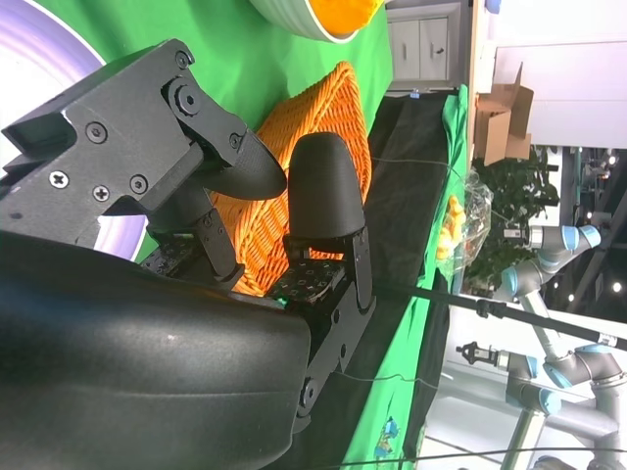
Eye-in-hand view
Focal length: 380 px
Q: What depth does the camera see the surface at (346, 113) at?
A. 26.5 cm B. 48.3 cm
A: B
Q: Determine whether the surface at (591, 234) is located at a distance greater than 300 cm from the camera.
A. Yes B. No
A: B
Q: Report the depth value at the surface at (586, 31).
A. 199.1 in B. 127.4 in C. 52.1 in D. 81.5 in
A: D
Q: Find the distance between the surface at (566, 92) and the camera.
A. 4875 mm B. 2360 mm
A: B
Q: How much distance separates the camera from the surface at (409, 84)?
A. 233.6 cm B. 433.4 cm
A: A
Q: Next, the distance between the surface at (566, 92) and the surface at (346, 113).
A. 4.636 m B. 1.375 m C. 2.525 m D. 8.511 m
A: C
